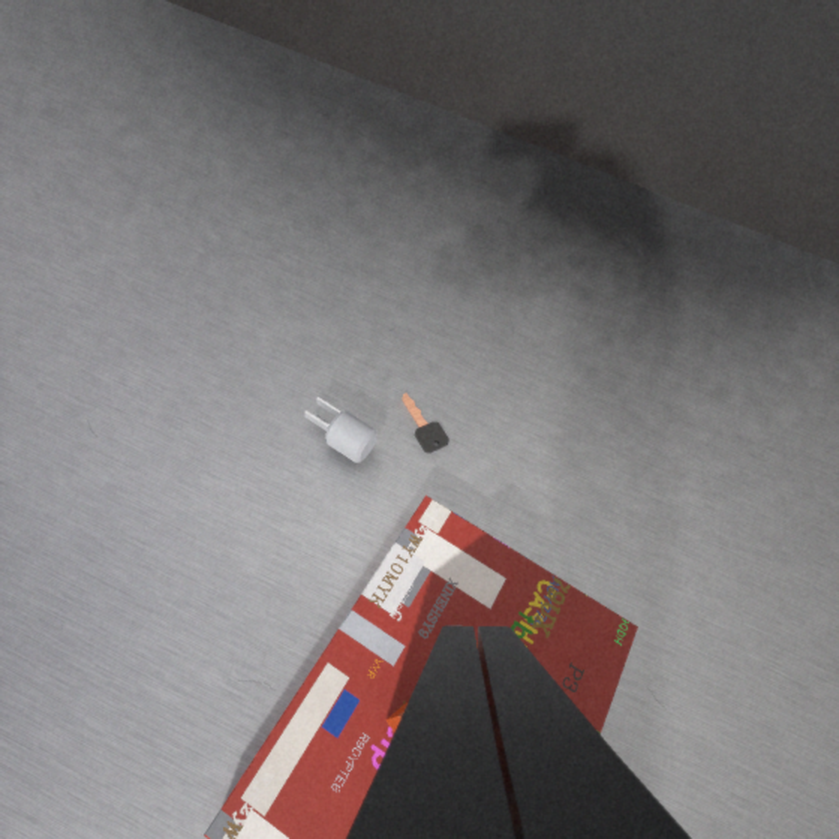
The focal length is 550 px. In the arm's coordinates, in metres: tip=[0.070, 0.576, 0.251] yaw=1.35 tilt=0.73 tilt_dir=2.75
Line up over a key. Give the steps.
Key: pixel (426, 429)
Spot straight below the gripper: (391, 694)
Error right in the image: about 0.019 m
Error up in the image: about 0.164 m
Image right, in the arm's axes = (cos(yaw), sin(yaw)) = (cos(1.35), sin(1.35)) = (0.219, 0.976)
Image up, in the arm's axes = (-sin(yaw), cos(yaw)) = (-0.976, 0.219)
Move = error right * image right + error up * image up = 0.019 * (0.219, 0.976) + 0.164 * (-0.976, 0.219) = (-0.156, 0.054) m
Target = tip + move = (0.070, 0.576) + (-0.156, 0.054) = (-0.086, 0.630) m
Length of the move = sqrt((-0.156)^2 + 0.054^2) = 0.165 m
Lined up already (within 0.02 m)? 0.165 >= 0.02, so no
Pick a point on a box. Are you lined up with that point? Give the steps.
Box: pixel (390, 656)
Spot straight below the gripper: (391, 694)
Error right in the image: about -0.001 m
Error up in the image: about 0.017 m
Image right, in the arm's axes = (cos(yaw), sin(yaw)) = (cos(1.35), sin(1.35)) = (0.219, 0.976)
Image up, in the arm's axes = (-sin(yaw), cos(yaw)) = (-0.976, 0.219)
Move = error right * image right + error up * image up = -0.001 * (0.219, 0.976) + 0.017 * (-0.976, 0.219) = (-0.017, 0.003) m
Target = tip + move = (0.070, 0.576) + (-0.017, 0.003) = (0.053, 0.579) m
Length of the move = sqrt((-0.017)^2 + 0.003^2) = 0.017 m
Lined up (within 0.02 m)? 0.017 < 0.02, so yes
